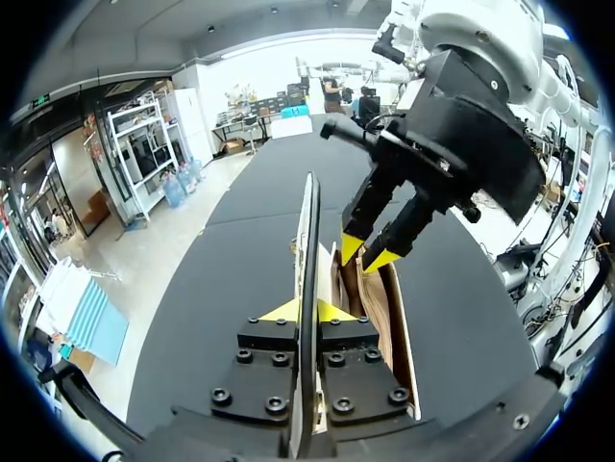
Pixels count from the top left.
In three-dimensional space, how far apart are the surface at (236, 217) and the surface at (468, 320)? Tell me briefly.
About 599mm apart.
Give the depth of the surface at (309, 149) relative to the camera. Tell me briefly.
Close to 1008mm.
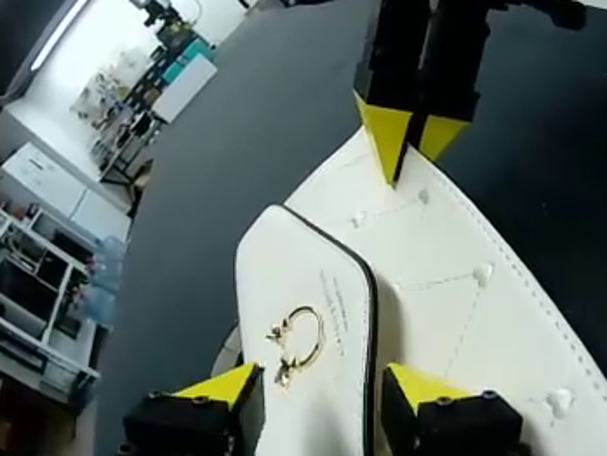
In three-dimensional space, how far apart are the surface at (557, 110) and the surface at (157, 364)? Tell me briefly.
About 406mm apart.
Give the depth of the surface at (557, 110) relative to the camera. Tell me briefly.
Close to 174mm.
